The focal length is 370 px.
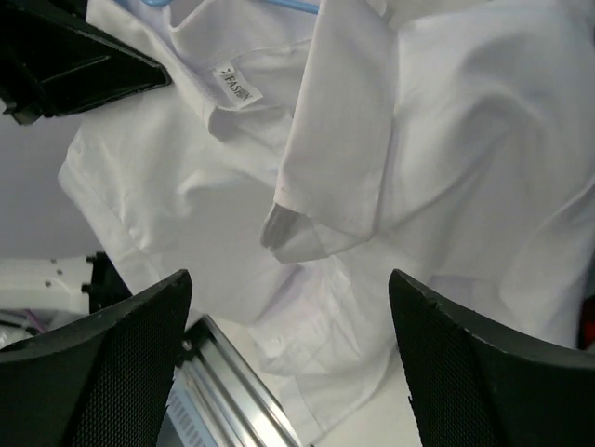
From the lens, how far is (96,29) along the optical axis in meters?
0.213

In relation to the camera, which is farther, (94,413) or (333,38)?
(333,38)

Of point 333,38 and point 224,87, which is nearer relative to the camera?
point 333,38

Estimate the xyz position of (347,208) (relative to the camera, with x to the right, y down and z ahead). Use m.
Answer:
(0.025, -0.009, 0.185)

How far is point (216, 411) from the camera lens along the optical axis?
46.8cm

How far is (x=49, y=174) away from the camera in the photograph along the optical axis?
66.8 centimetres

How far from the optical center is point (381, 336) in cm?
39.5

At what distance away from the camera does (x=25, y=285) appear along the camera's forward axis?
0.438 m

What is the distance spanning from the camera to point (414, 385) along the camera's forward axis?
121mm

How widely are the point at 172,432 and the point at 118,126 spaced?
1.387 ft

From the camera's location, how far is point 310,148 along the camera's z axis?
170mm

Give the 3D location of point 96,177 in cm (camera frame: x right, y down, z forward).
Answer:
(-15.8, -3.9, 28.4)

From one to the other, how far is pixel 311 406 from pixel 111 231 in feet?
0.919

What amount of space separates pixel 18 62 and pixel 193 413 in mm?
441

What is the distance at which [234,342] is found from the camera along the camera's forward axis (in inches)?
19.86

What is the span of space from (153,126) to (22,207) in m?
0.582

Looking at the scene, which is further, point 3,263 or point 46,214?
point 46,214

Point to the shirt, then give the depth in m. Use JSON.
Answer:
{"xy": [428, 140], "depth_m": 0.185}
